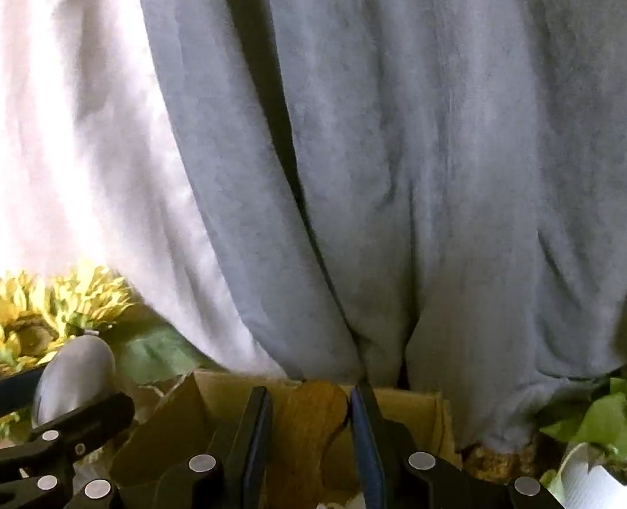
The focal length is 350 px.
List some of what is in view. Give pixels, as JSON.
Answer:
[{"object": "white pot", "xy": [608, 500]}]

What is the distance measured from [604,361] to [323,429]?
34.5 cm

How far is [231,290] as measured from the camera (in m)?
0.414

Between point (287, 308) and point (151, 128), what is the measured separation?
25.2 cm

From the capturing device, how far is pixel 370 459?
2.99 inches

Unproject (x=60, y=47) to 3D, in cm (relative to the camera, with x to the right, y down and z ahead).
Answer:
(-26.2, -23.3, 25.5)

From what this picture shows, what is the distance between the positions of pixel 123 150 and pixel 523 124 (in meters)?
0.354

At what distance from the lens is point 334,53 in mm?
225

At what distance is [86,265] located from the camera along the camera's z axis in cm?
33.1

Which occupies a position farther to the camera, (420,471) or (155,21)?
(155,21)

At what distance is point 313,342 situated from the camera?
31.6 cm

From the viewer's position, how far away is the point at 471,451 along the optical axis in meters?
0.329

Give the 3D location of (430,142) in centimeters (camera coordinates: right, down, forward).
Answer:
(8.9, -8.8, 25.3)

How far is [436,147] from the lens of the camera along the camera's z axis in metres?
0.253

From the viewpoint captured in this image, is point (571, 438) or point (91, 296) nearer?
point (571, 438)

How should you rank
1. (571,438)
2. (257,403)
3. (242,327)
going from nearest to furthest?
(257,403), (571,438), (242,327)

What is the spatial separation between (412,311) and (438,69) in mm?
205

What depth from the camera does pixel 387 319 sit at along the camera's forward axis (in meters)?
0.309
